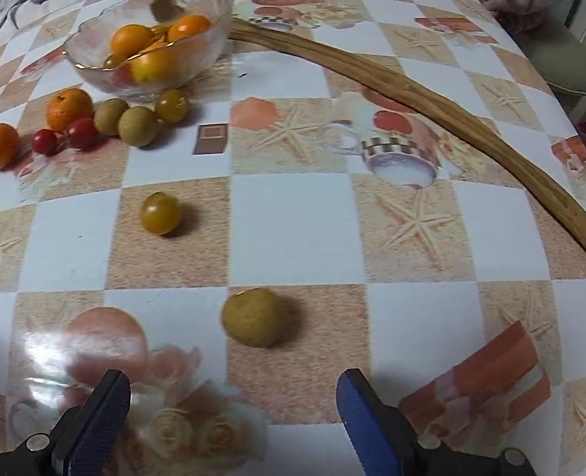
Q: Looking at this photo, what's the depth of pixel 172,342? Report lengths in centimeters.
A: 14.0 centimeters
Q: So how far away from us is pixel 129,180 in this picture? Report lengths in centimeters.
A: 17.9 centimeters
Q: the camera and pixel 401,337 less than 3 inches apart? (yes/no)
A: no
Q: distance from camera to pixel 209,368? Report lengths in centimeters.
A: 13.6 centimeters
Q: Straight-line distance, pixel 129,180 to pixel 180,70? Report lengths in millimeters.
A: 80 millimeters
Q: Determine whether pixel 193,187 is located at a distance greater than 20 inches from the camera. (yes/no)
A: no
